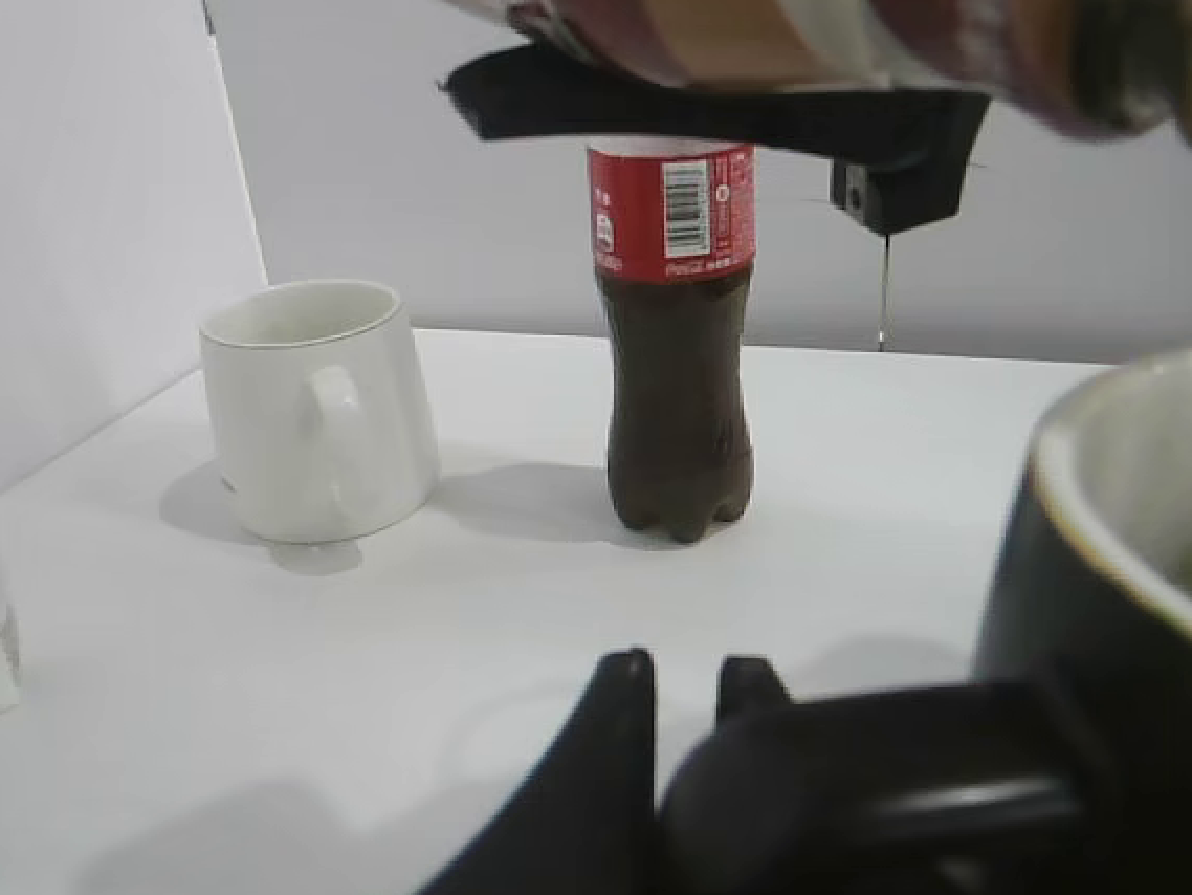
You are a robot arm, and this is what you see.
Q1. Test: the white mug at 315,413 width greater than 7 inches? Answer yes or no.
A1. No.

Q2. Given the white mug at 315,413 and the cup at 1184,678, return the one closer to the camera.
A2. cup

